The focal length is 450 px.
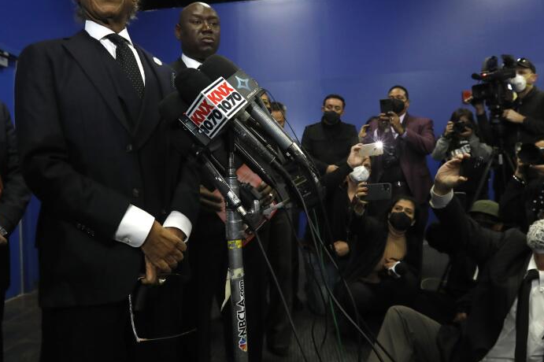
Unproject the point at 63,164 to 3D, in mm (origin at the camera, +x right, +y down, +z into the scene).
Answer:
(-487, -39, 1034)

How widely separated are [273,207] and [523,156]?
2364 millimetres

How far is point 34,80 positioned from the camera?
3.48 ft

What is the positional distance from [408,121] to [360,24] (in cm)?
178

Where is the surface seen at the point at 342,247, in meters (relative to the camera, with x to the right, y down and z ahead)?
(0.53, 0.50, 3.53)

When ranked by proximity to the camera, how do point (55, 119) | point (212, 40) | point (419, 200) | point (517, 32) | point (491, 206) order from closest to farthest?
point (55, 119) < point (212, 40) < point (491, 206) < point (419, 200) < point (517, 32)

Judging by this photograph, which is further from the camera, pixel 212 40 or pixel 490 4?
pixel 490 4

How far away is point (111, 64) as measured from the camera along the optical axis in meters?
1.16

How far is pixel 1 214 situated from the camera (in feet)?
5.04

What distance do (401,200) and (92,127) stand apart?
2.73m

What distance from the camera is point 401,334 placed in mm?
2282

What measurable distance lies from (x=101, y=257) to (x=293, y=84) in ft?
16.4

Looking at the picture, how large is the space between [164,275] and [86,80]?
20.7 inches

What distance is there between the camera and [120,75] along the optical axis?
1166 millimetres

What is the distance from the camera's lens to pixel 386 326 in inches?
91.3

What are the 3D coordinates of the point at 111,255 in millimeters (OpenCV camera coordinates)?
(-383, 175, 1076)

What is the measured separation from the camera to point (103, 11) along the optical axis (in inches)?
47.3

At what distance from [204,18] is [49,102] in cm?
94

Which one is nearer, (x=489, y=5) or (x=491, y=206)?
(x=491, y=206)

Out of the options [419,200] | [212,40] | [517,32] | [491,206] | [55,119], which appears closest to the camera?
[55,119]

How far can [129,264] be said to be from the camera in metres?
1.09

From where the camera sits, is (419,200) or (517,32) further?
(517,32)

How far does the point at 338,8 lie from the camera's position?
5775mm
